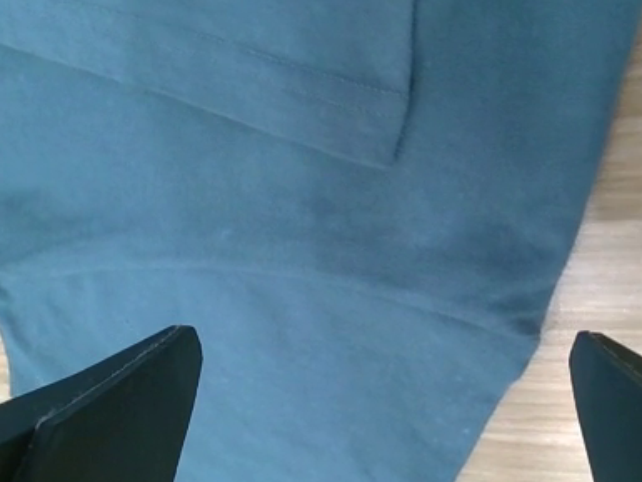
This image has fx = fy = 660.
### Find the distance between point (147, 39) and point (466, 154). Measure in m. Answer in a sentence.
It's about 0.104 m.

### Find the distance between point (205, 179) and point (74, 7). Measure in m. Answer in a sentence.
It's about 0.066 m.

### Find the distance between point (220, 29) and point (270, 419). Measure in m. Answer in a sentence.
It's about 0.146 m.

### In terms of distance from the camera, by what margin does point (74, 7) exceed point (466, 154), in m? Tell me briefly.
Looks like 0.034 m.

### At what distance from the camera does point (270, 419) appear, in m? Tell me briefly.
0.258 m or so.

### Distance of point (205, 179) from the lens, in m? Answer in a sentence.
I'd estimate 0.222 m.

